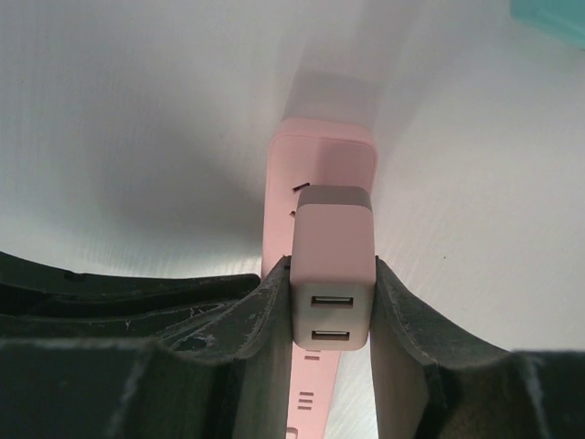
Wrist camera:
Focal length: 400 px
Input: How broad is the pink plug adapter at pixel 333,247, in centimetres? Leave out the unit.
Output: 2.5
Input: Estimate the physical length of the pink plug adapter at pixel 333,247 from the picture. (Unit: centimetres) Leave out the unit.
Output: 5.5
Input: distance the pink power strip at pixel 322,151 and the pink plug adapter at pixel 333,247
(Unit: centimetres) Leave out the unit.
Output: 4.8
